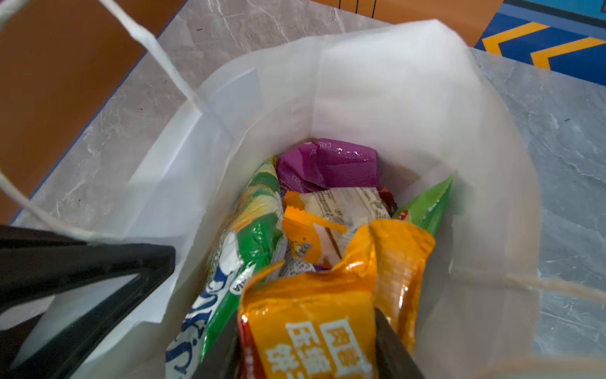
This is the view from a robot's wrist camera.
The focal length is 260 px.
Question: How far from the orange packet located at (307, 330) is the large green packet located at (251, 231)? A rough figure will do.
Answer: about 60 millimetres

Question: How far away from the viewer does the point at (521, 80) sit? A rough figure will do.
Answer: about 427 millimetres

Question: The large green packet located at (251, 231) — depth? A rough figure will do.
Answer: about 126 millimetres

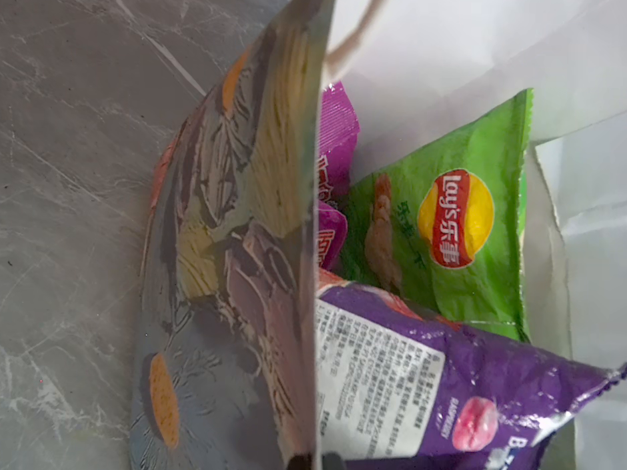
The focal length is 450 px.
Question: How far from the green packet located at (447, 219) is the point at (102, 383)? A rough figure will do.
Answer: about 245 millimetres

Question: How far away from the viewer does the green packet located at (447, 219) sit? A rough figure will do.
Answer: about 193 millimetres

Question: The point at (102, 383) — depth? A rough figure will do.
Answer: about 300 millimetres

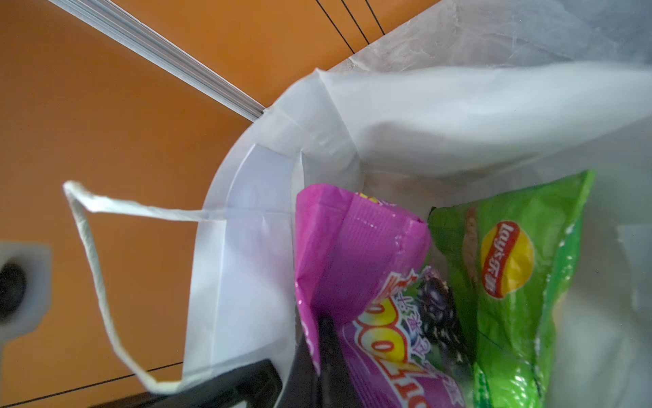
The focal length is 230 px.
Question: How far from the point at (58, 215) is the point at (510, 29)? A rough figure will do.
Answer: about 748 millimetres

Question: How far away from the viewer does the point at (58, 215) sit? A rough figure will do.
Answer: about 385 millimetres

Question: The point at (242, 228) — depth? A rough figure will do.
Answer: about 106 millimetres

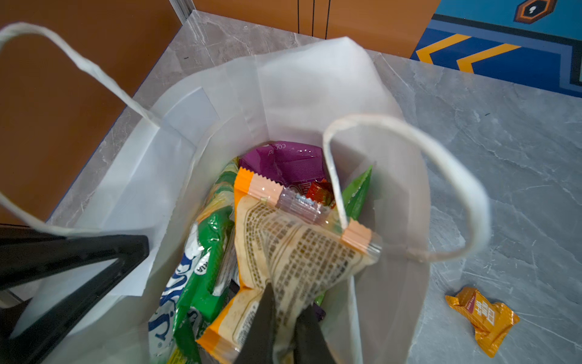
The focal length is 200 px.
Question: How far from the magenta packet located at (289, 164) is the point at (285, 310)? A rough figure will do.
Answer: about 187 millimetres

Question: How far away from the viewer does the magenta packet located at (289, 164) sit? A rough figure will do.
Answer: about 253 millimetres

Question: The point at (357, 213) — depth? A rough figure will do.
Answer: about 146 millimetres

